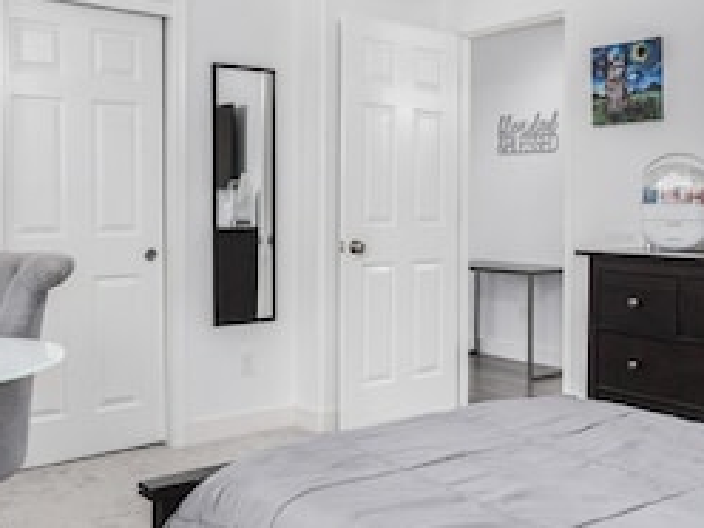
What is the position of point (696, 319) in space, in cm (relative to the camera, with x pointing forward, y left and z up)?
(310, -121, -19)

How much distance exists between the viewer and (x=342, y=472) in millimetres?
1598

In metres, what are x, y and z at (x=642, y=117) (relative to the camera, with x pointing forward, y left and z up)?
(3.85, -1.29, 0.65)

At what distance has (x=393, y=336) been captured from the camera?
15.6 feet

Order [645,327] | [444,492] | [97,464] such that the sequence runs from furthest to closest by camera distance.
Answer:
[97,464] → [645,327] → [444,492]

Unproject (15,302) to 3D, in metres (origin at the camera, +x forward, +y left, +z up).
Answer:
(2.50, 0.89, -0.09)

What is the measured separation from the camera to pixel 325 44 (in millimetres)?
4499

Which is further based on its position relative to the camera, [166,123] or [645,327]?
[166,123]

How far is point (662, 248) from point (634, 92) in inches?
31.2

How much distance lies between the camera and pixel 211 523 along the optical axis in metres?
1.60

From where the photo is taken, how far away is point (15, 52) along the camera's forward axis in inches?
155

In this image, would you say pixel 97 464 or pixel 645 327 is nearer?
pixel 645 327

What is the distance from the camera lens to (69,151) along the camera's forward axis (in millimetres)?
4078

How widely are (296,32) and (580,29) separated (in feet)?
4.81

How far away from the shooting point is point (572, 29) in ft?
13.8

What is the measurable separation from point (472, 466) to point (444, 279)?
335cm

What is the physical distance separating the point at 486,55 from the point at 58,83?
11.9 feet

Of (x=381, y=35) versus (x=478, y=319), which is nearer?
(x=381, y=35)

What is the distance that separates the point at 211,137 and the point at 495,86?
2.99 metres

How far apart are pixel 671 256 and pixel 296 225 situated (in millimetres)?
2059

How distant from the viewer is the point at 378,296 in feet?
15.4

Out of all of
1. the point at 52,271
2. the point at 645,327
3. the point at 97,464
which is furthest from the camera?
the point at 97,464

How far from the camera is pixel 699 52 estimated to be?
11.9 ft
